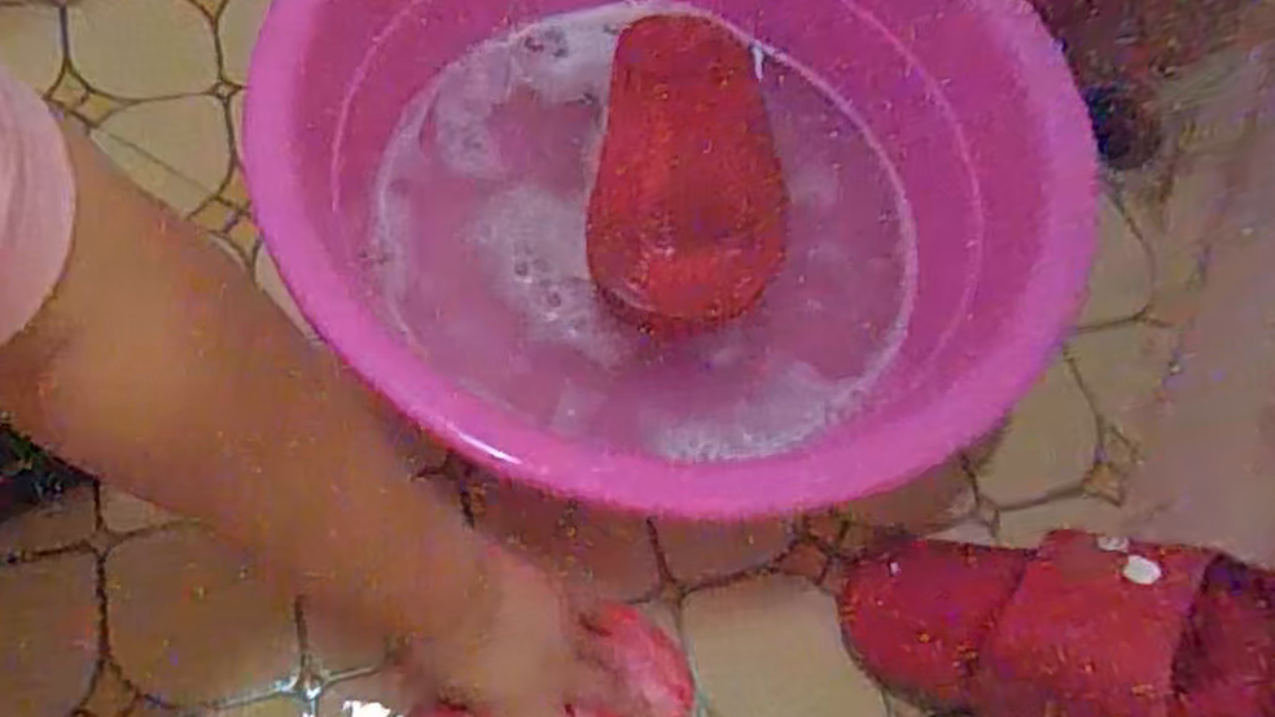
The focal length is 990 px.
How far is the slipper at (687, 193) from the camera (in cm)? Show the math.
Edges: (711, 20), (661, 335)
Real span across the line of sight ~ 20.6 cm
Span in pixels = sqrt((711 - 661)**2 + (335 - 20)**2) = 319 px
Distance = focal length * real span / span in pixels = 990 * 20.6 / 319 = 63.9 cm
